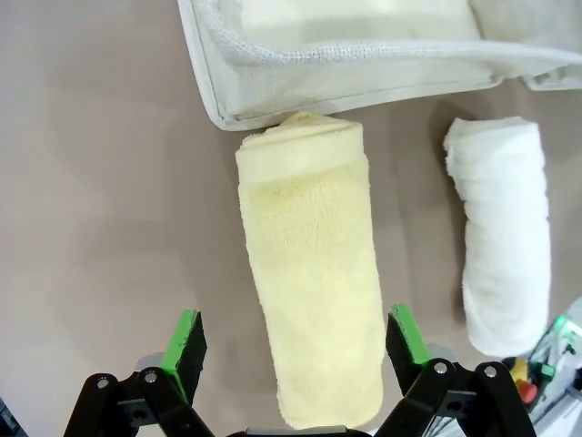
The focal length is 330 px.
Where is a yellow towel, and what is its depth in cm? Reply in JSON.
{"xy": [304, 188], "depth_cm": 17.3}
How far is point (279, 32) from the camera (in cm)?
21.4
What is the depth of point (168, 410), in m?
0.084
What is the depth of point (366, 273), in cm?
19.3
